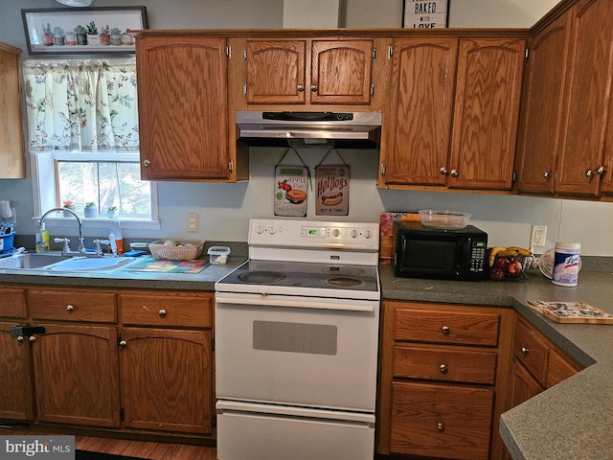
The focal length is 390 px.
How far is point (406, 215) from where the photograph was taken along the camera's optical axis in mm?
2334

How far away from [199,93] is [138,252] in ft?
3.59

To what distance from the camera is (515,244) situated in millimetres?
2344

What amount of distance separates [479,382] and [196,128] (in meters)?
1.92

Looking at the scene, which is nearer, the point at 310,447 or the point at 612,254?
the point at 310,447

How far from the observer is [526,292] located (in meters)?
1.80

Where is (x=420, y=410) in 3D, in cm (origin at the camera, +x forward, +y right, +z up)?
(186, 54, -86)

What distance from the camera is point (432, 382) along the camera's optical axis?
1841mm

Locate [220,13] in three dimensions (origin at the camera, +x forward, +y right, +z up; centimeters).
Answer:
(238, -52, 132)

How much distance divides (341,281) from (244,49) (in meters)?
1.32

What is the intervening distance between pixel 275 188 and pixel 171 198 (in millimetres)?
694

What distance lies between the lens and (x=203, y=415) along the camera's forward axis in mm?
1997

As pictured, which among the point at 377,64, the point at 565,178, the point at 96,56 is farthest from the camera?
the point at 96,56

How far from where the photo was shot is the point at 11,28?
8.26ft

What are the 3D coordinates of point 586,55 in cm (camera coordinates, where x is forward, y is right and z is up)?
(152, 109, 68)

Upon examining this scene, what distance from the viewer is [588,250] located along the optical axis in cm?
227

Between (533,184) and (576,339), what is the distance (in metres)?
0.87

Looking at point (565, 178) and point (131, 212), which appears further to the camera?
point (131, 212)

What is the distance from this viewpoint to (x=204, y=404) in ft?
6.52

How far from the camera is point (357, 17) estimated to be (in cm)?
228

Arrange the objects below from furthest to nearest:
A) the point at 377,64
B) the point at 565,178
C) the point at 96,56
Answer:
the point at 96,56, the point at 377,64, the point at 565,178

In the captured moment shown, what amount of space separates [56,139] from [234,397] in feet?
6.49
